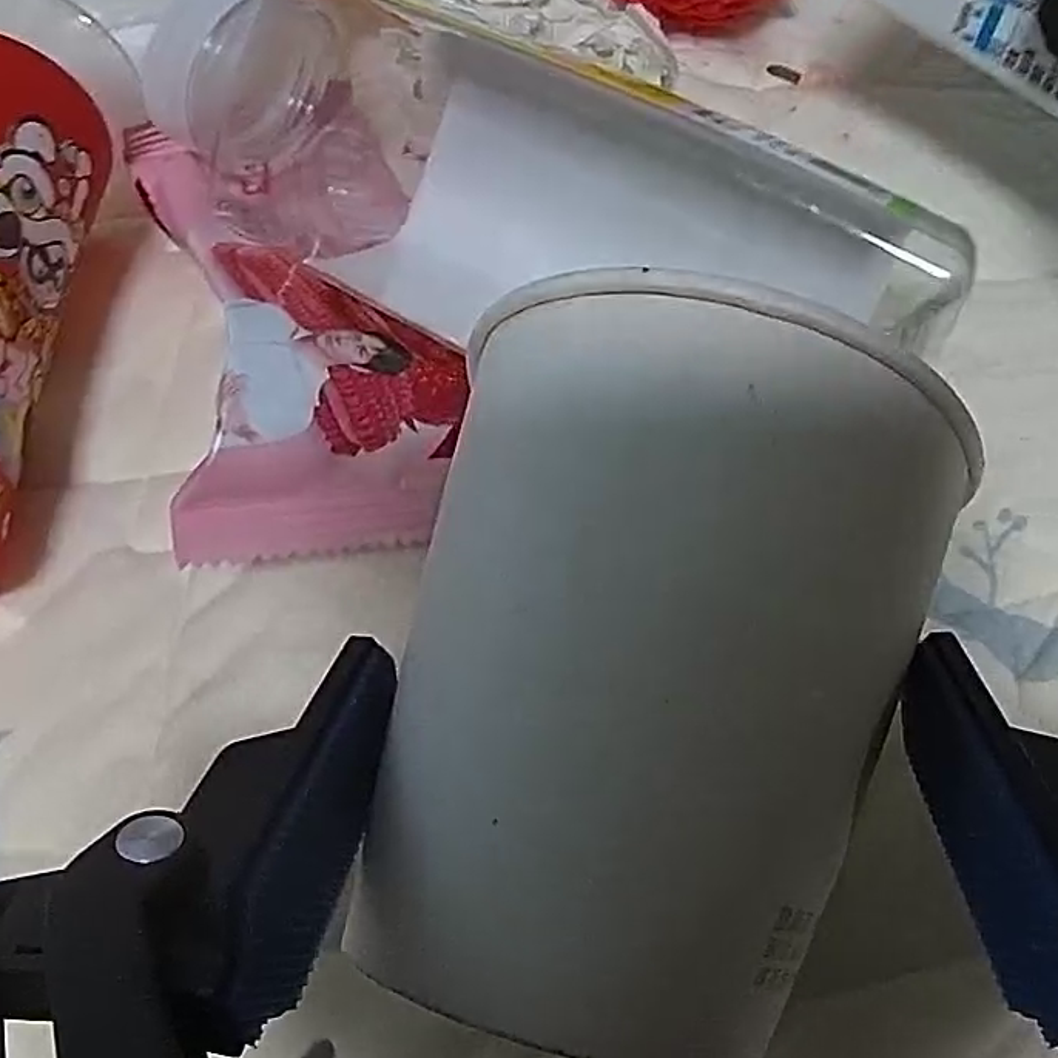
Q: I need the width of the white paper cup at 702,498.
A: Probably around 5.2 cm.
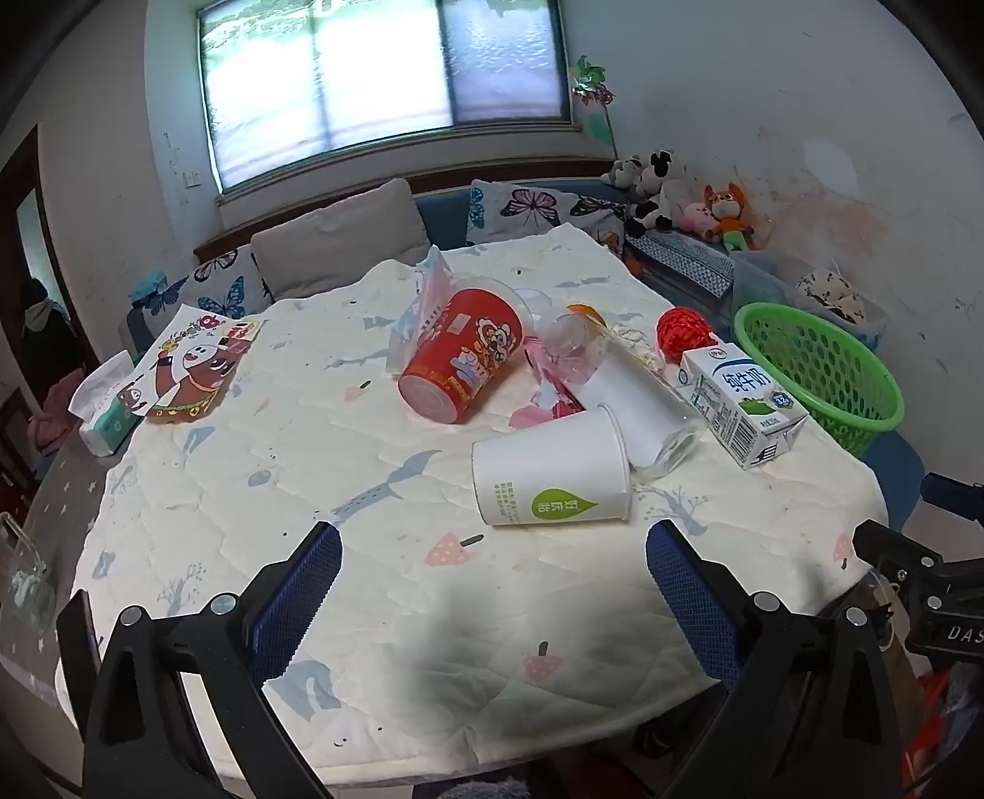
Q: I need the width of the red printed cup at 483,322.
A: Probably around 6.2 cm.
